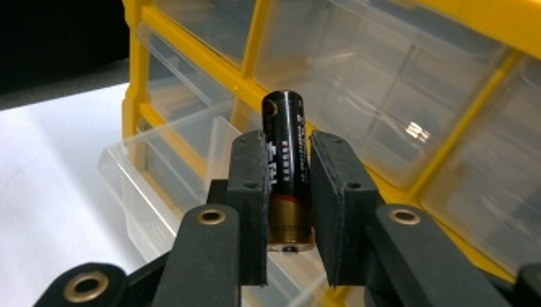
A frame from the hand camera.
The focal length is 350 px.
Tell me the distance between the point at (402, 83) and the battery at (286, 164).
Roughly 8.3 cm in a straight line.
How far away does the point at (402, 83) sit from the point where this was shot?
The camera is 15.9 cm from the point at (402, 83).
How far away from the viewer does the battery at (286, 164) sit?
About 10.6 cm from the camera.
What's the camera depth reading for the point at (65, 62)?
I'd estimate 129.6 cm.
